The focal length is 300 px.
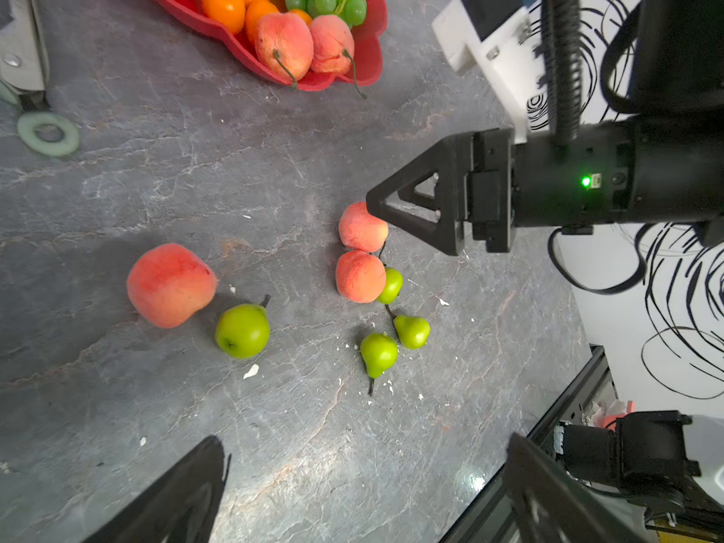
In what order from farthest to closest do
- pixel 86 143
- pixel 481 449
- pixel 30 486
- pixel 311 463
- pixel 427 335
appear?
pixel 481 449 → pixel 427 335 → pixel 311 463 → pixel 86 143 → pixel 30 486

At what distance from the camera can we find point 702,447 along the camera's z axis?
0.292m

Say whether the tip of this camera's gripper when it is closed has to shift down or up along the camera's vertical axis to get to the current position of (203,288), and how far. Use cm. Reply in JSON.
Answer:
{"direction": "up", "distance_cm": 4.3}

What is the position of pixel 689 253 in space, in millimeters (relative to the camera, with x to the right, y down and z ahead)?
(564, -29, 514)

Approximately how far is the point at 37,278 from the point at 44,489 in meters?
0.094

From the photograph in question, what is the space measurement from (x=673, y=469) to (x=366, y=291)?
0.357m

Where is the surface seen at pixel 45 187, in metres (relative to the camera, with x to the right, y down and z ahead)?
(-0.170, -0.042, 0.166)

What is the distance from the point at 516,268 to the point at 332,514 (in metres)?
0.404

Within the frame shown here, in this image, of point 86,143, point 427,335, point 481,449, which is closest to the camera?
point 86,143

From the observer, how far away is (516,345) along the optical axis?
16.64 inches

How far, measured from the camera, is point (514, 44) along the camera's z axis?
17.8cm

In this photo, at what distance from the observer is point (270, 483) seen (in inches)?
7.84

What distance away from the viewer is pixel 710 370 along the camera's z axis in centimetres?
51.3

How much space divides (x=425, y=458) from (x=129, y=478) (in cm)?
22.7

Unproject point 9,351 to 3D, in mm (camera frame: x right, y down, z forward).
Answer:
(-166, 35, 146)

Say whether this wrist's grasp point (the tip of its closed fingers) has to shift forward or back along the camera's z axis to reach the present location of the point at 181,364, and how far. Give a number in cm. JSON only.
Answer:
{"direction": "forward", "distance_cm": 9.2}

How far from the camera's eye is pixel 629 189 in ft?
0.523

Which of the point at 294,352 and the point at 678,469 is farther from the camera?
the point at 678,469

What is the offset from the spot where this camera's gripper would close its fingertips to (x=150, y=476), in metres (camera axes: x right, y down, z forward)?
(-0.115, 0.052, 0.071)

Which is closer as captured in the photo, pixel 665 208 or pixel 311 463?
pixel 665 208

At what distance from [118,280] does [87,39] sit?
14.4 centimetres

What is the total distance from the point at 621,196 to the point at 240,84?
0.906ft

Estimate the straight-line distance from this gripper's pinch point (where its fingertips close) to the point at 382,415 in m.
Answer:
0.183

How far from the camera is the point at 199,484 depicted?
81 mm

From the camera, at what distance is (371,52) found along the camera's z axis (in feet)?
0.955

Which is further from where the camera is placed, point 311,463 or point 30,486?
point 311,463

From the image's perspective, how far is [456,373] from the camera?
33.4 centimetres
